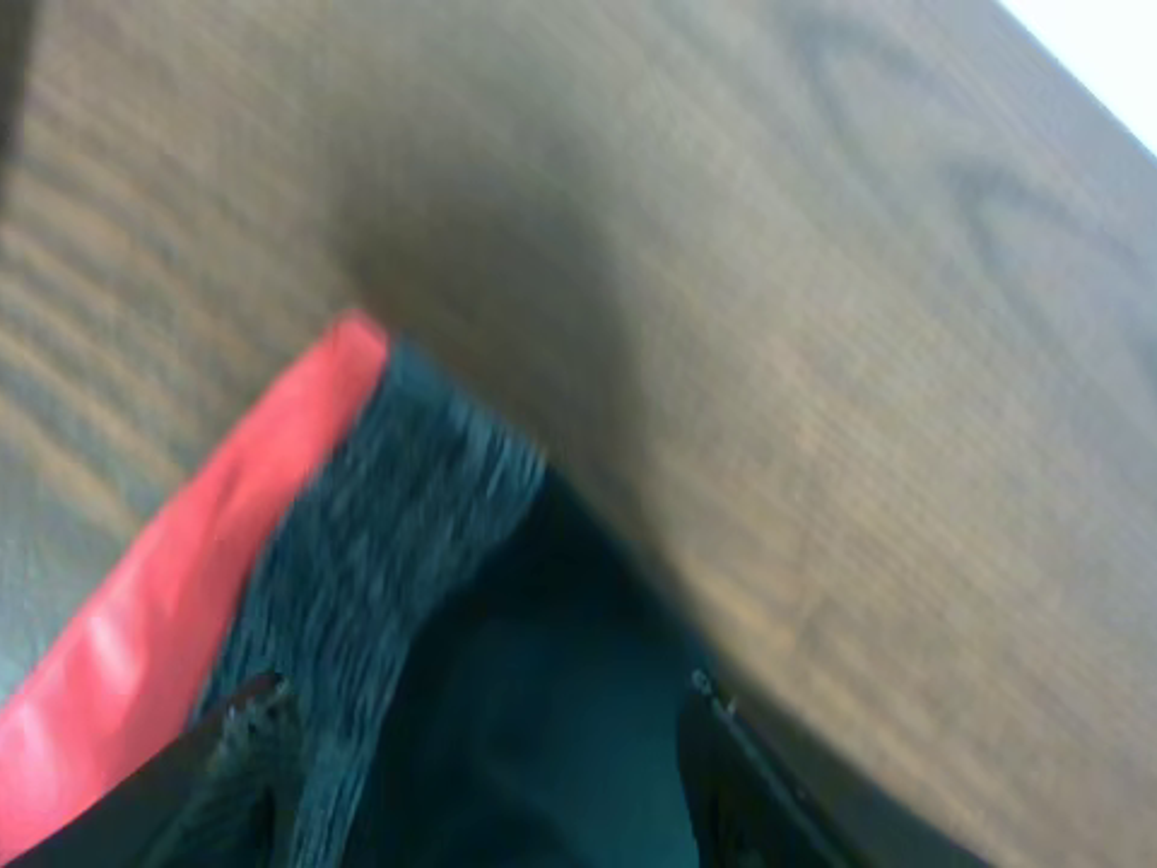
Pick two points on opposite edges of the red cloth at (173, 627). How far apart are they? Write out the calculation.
Actual size ≈ 2.7 cm
Endpoints: (109, 577), (213, 659)
Size in pixels = √((213 − 109)² + (659 − 577)²) = 132 px
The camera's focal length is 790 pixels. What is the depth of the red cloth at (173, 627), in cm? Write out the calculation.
Distance = focal length × actual size ÷ size in pixels = 790 × 2.7 ÷ 132 = 16.2 cm
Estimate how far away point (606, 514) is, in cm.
20.3
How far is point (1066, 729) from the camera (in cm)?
24.7
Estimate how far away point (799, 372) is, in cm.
23.6
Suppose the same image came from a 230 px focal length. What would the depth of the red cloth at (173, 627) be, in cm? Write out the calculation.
Distance = focal length × actual size ÷ size in pixels = 230 × 2.7 ÷ 132 = 4.7 cm
